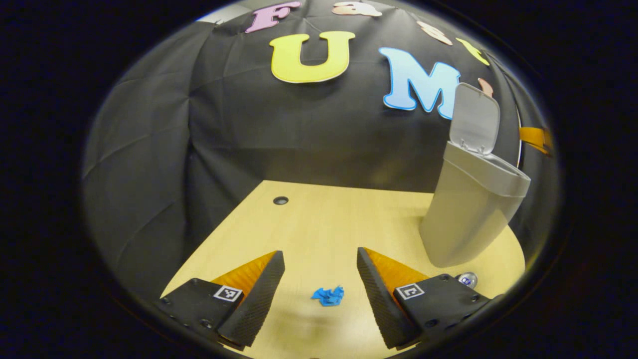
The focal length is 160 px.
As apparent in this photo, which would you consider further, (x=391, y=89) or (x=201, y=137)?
(x=201, y=137)

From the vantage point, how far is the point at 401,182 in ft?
1.823

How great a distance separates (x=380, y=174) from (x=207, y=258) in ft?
2.034

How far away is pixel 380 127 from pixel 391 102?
0.111m

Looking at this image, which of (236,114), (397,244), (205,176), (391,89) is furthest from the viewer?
(205,176)

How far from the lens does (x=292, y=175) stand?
632 mm

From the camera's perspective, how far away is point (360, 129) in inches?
19.62

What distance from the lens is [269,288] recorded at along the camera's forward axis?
0.085 m

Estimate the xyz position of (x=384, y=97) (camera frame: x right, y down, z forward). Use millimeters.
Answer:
(216, -310, 421)

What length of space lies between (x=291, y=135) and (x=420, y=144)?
47.1 centimetres

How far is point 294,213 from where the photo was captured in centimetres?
44.3

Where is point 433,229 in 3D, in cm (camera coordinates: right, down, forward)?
(27.3, 13.0, 28.7)

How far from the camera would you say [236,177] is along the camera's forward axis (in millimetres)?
702

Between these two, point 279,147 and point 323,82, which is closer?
point 323,82

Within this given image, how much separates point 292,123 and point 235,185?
0.466 metres

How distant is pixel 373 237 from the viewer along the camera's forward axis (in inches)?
13.92

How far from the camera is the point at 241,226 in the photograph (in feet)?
1.232

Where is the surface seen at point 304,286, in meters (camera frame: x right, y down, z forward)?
(-0.026, 0.222, 0.232)

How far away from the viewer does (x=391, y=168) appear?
1.774 feet

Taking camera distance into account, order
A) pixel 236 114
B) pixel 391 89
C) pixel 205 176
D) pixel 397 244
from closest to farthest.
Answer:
pixel 397 244, pixel 391 89, pixel 236 114, pixel 205 176

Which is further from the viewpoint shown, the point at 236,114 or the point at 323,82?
the point at 236,114

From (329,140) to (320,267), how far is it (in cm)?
44.7

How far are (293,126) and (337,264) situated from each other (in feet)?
1.658
